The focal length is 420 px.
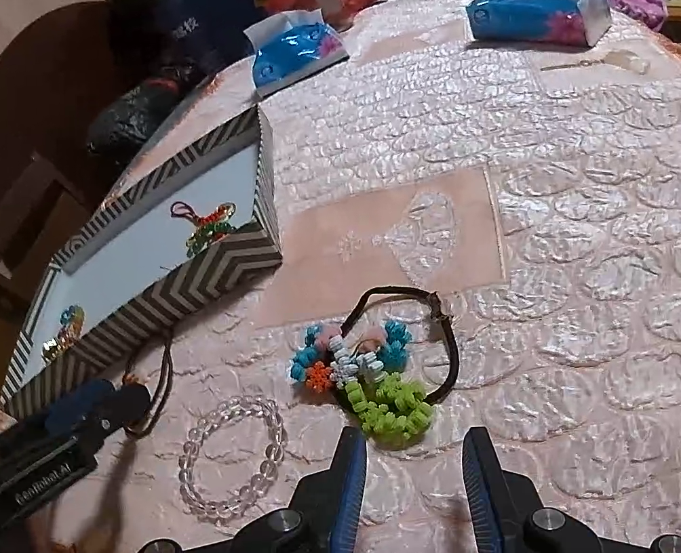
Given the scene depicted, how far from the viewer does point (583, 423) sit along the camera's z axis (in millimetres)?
123

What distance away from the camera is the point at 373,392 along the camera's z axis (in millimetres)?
165

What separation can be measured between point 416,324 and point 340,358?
3.9cm

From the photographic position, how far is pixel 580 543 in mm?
56

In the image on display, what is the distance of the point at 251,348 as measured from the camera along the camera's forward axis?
0.733 feet

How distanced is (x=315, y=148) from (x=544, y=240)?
0.23m

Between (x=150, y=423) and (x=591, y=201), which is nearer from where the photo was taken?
(x=591, y=201)

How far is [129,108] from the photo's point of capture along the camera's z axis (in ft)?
3.03

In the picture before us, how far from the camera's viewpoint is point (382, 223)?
9.63 inches

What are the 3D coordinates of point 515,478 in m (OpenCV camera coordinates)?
(0.040, 0.046, 0.082)

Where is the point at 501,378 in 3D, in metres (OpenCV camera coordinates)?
(0.062, 0.039, 0.151)

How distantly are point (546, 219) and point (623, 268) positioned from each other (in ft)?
0.17

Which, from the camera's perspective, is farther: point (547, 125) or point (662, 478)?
point (547, 125)

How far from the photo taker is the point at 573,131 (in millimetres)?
232

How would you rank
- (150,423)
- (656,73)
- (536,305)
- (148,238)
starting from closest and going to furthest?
(536,305) → (150,423) → (656,73) → (148,238)

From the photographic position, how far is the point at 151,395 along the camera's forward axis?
24.1 cm

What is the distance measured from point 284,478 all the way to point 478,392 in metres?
0.09

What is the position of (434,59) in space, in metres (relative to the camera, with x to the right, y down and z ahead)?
(0.092, -0.239, 0.405)

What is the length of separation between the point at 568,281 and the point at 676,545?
132 mm

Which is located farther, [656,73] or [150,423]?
[656,73]

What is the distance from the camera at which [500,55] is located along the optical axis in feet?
1.17

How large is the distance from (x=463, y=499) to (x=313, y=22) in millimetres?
598

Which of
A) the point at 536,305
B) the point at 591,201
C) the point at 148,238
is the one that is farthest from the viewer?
the point at 148,238
